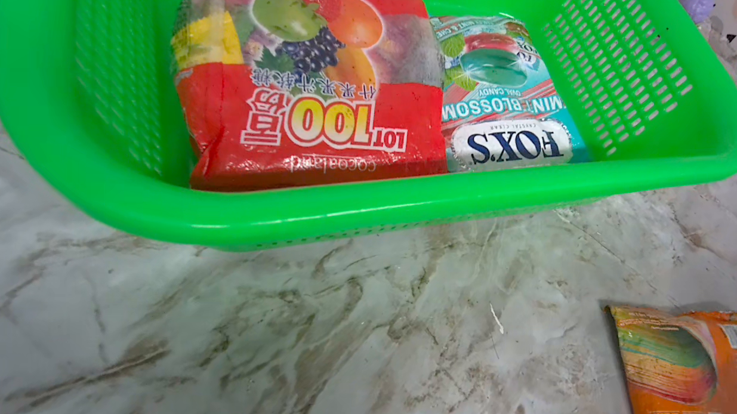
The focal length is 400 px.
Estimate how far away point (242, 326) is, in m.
0.20
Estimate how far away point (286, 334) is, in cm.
20.3
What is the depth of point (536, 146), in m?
0.27
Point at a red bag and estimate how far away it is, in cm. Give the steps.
Position in the image: (309, 58)
Opposite edges: (176, 65), (436, 43)
Span in pixels = sqrt((436 - 176)**2 + (65 - 43)**2) = 261 px
True span ~ 13.5 cm
Distance from the camera = focal length * true span / span in pixels = 400 * 13.5 / 261 = 20.7 cm
